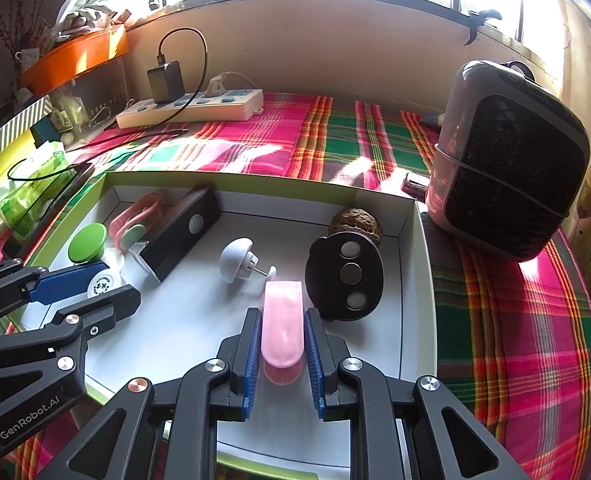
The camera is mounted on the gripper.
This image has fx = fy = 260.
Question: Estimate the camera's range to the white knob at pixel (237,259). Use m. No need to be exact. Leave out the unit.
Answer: 0.13

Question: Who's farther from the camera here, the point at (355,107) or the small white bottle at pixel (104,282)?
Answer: point at (355,107)

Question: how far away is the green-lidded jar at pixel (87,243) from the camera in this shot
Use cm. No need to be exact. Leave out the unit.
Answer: 12

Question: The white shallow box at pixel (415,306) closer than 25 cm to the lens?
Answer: yes

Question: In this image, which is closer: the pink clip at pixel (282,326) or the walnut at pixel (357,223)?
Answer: pink clip

